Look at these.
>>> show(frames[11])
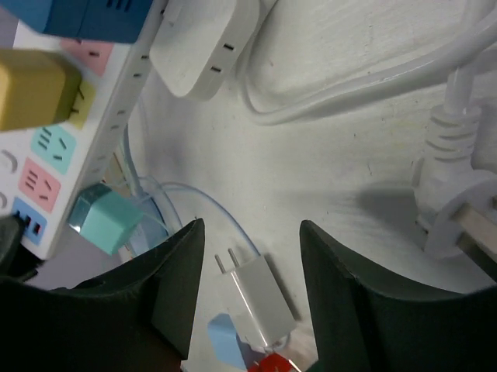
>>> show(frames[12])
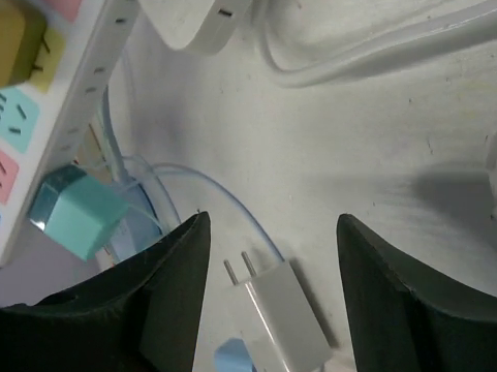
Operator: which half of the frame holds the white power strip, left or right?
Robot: left
